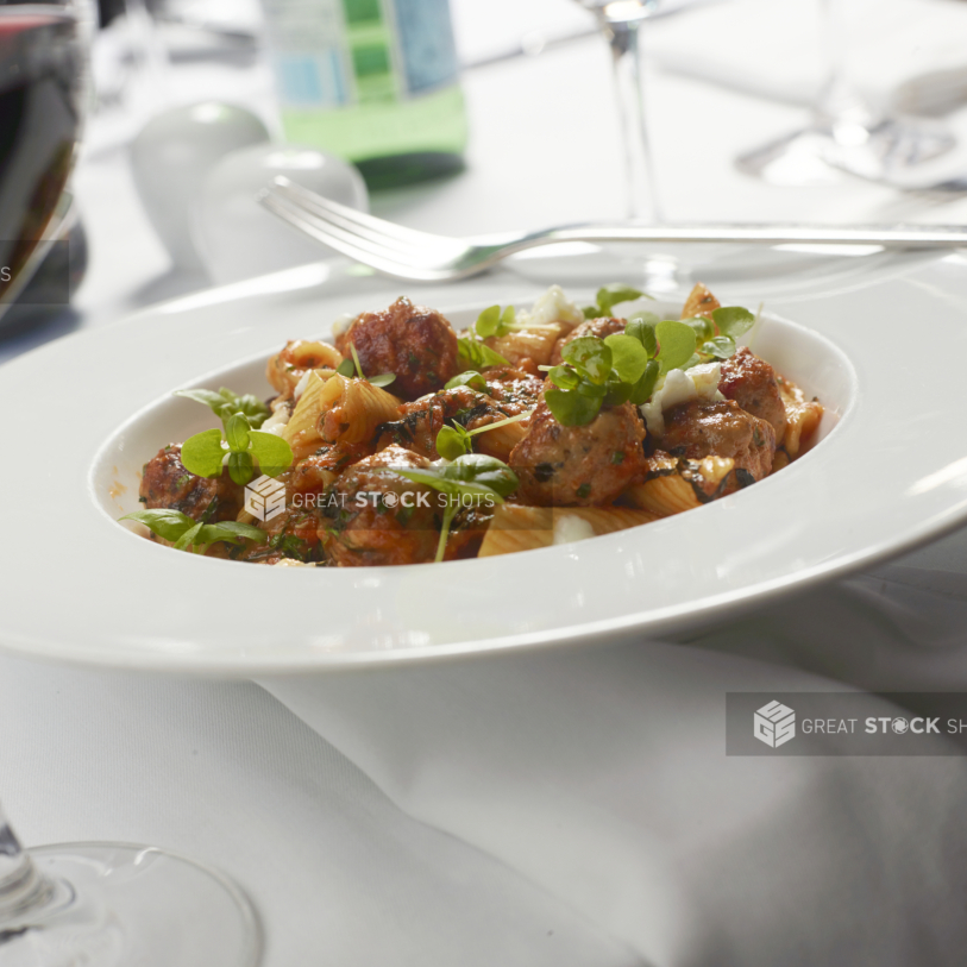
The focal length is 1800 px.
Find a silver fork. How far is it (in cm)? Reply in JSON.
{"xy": [487, 251], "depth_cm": 49.2}
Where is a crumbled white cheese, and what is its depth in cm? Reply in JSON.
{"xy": [680, 393], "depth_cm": 37.3}
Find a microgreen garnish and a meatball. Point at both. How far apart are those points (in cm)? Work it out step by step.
Microgreen garnish: pixel (193, 529), depth ≈ 37.3 cm
Meatball: pixel (578, 457), depth ≈ 34.8 cm
Offset in the image plane ≈ 7.9 cm
Depth offset = 37.3 − 34.8 = 2.5 cm
Distance = √(offset in the image plane² + depth offset²) = √(7.9² + 2.5²) = 8.3 cm
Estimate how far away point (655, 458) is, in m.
0.366
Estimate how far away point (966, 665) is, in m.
0.334
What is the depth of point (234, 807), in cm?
32.7
